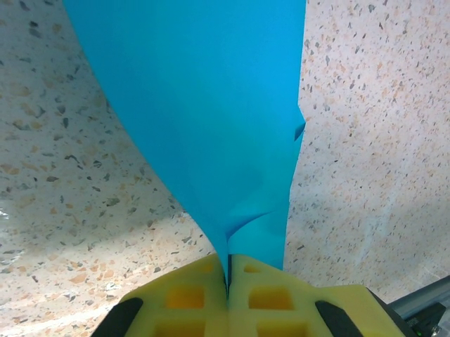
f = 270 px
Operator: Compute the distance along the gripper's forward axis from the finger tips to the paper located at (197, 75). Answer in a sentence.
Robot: Along the tool axis, the paper located at (197, 75) sits beyond the tool tip by 32 mm.
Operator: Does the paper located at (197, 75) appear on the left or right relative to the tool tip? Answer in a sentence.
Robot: In the photo, the paper located at (197, 75) is found to the left of the gripper.
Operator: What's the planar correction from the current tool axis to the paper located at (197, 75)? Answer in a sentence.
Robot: In the gripper's frame, pointing the fingers straight at the paper located at (197, 75) calls for a shift of 11 mm to the left and 58 mm up.
